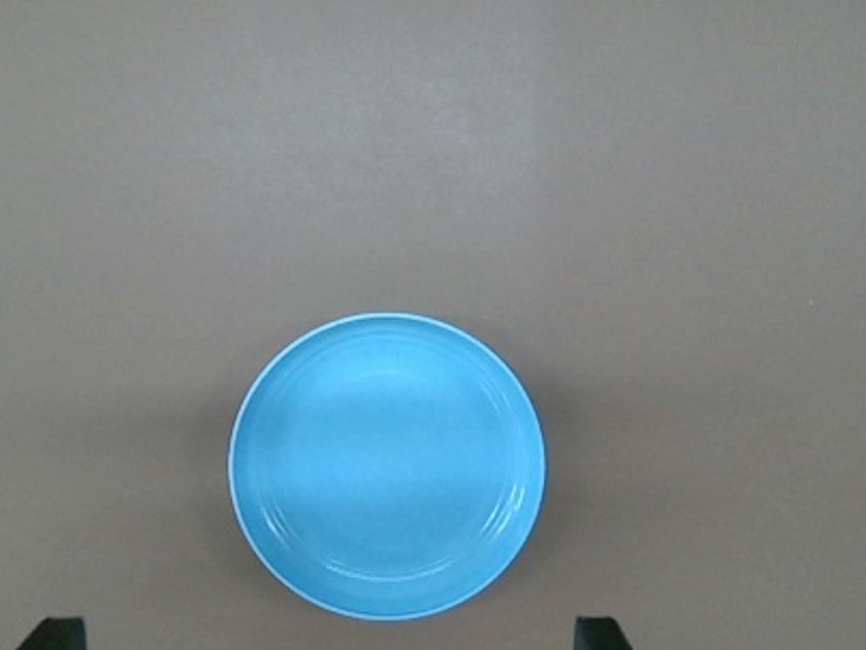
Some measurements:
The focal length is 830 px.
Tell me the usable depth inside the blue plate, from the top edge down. approximately 0.7 in
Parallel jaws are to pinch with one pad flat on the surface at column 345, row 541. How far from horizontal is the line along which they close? approximately 88 degrees
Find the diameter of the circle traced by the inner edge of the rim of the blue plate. approximately 7.3 in
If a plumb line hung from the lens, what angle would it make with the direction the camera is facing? approximately 7 degrees
